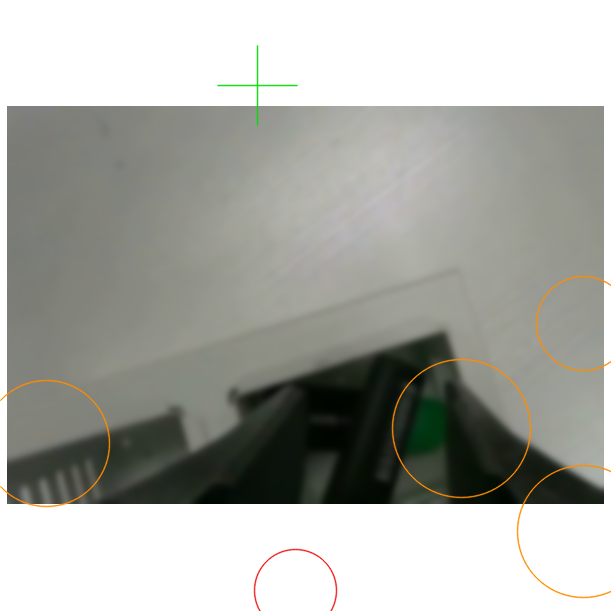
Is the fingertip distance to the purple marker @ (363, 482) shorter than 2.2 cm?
No

